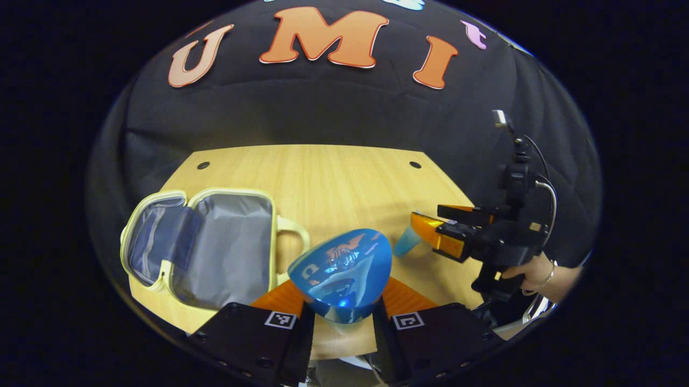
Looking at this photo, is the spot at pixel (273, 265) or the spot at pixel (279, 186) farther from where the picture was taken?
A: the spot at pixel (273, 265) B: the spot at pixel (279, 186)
B: the spot at pixel (279, 186)
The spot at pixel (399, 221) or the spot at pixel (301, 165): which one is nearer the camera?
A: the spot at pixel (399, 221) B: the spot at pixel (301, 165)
A: the spot at pixel (399, 221)
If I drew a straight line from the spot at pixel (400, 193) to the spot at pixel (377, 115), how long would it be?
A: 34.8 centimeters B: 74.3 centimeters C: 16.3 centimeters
A: 34.8 centimeters
